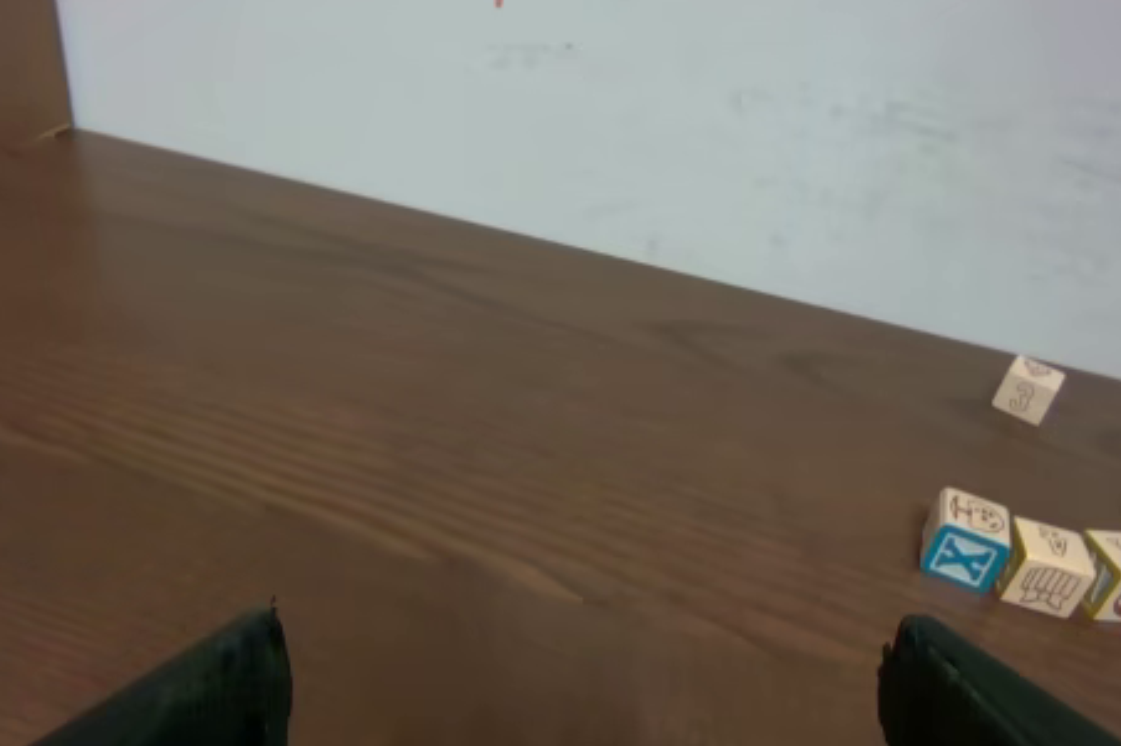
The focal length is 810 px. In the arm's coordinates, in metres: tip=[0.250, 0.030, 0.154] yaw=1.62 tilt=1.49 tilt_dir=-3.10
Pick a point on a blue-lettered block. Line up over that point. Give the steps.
Blue-lettered block: at (965, 529)
Spot straight below the gripper: below the picture
Gap right in the picture: about 0.193 m
Gap up in the picture: about 0.208 m
Picture right, in the arm's axes = (cos(yaw), sin(yaw)) = (cos(1.62), sin(1.62)) = (-0.049, 0.999)
Picture up, in the arm's axes = (-sin(yaw), cos(yaw)) = (-0.999, -0.049)
Move = gap right * picture right + gap up * picture up = 0.193 * (-0.049, 0.999) + 0.208 * (-0.999, -0.049) = (-0.217, 0.183) m
Target = tip + move = (0.250, 0.030) + (-0.217, 0.183) = (0.033, 0.213) m
Length of the move = sqrt((-0.217)^2 + 0.183^2) = 0.284 m
Lined up to begin with (within 0.02 m)? 0.284 >= 0.02, so no
